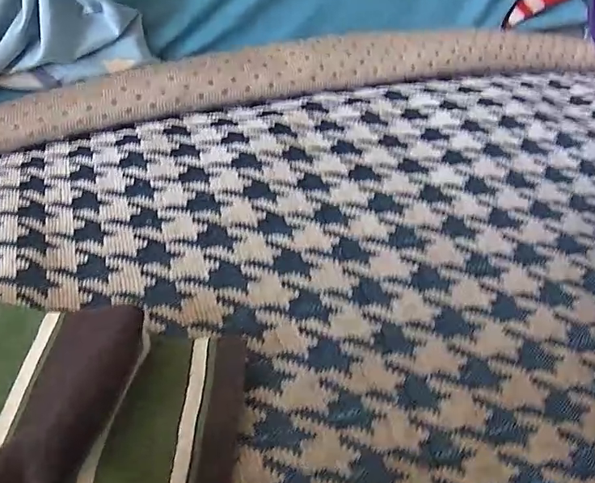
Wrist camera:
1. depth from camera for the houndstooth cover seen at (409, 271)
Around 238 mm.
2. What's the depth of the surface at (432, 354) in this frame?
Approximately 211 mm.
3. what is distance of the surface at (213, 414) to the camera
About 185 mm from the camera.
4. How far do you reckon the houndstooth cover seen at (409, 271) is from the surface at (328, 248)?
34 mm
